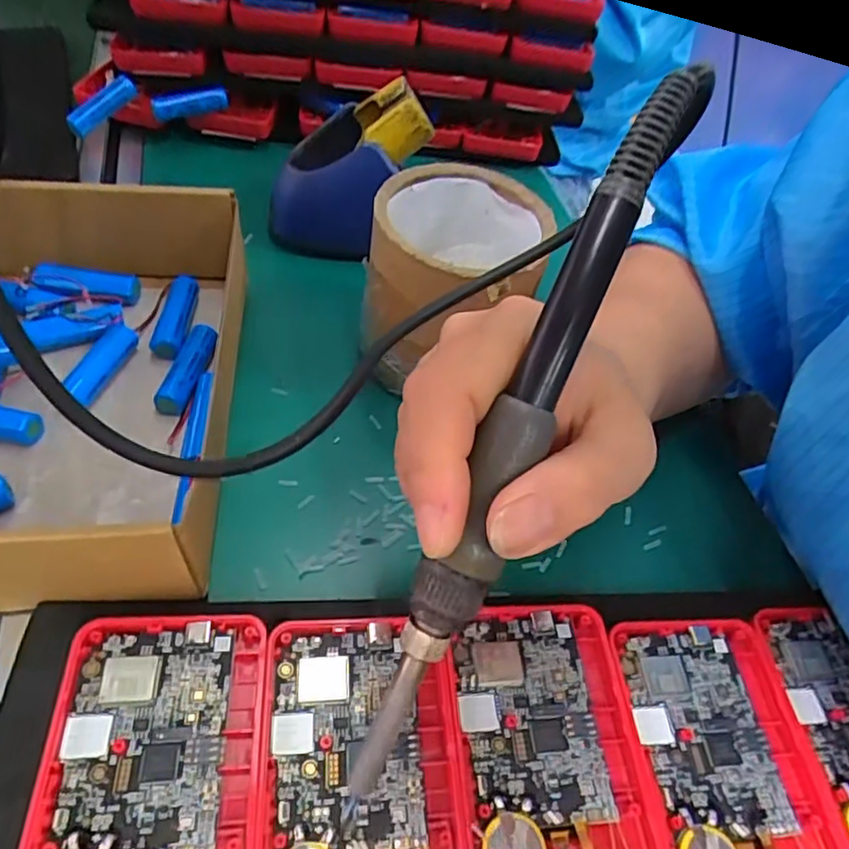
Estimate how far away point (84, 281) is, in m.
0.324
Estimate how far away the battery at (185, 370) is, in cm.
30.4
